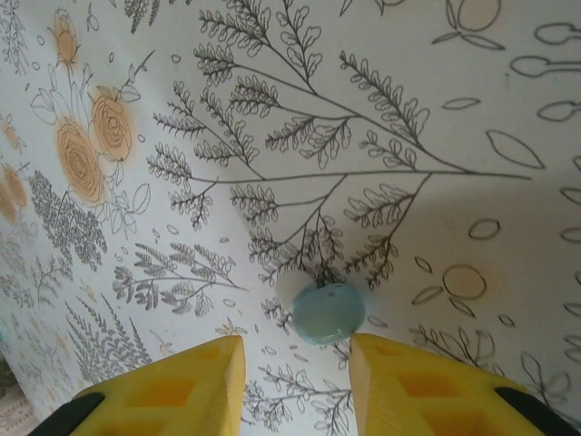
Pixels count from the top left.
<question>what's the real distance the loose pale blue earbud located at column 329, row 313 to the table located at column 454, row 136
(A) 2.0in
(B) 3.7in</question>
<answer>A</answer>
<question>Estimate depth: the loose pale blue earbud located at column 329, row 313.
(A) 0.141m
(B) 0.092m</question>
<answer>B</answer>
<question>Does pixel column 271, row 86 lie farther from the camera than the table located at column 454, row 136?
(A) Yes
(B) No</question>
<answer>A</answer>
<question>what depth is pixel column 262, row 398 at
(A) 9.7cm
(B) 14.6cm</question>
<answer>B</answer>
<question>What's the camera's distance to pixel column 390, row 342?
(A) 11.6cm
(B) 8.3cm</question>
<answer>B</answer>
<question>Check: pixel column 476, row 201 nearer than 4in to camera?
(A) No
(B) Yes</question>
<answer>B</answer>
